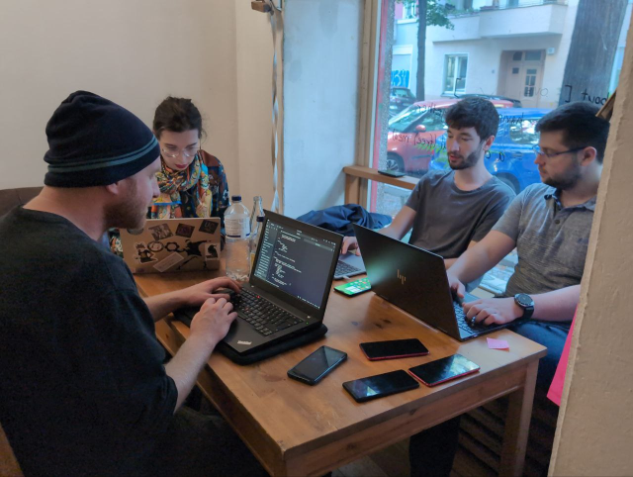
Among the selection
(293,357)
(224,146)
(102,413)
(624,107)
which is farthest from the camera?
(224,146)

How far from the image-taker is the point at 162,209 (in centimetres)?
196

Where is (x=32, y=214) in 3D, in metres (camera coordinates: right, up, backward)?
(-0.56, 0.05, -0.96)

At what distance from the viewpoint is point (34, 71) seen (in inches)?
96.6

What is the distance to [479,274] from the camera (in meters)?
1.83

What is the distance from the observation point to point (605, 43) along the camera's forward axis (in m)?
1.76

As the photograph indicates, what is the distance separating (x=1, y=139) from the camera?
247 cm

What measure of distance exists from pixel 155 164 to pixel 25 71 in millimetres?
1796

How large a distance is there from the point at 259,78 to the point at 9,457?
229cm

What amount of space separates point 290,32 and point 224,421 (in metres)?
2.03

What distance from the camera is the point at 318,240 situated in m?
1.23

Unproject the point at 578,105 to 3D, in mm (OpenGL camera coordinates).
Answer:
(852, 433, -1574)

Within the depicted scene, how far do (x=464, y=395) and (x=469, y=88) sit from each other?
166 centimetres

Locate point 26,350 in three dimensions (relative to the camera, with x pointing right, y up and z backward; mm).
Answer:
(-528, -204, -879)

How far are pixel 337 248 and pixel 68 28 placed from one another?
7.10 ft

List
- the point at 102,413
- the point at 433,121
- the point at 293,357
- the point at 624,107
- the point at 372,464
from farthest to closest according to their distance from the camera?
the point at 433,121, the point at 372,464, the point at 293,357, the point at 102,413, the point at 624,107

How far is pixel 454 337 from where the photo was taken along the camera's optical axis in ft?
4.00

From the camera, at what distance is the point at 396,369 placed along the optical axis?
1.09 meters

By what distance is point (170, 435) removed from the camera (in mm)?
1102

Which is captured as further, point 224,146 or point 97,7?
point 224,146

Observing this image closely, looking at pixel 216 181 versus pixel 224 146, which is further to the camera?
pixel 224 146

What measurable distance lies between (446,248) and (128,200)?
1397 mm

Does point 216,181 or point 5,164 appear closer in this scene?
point 216,181
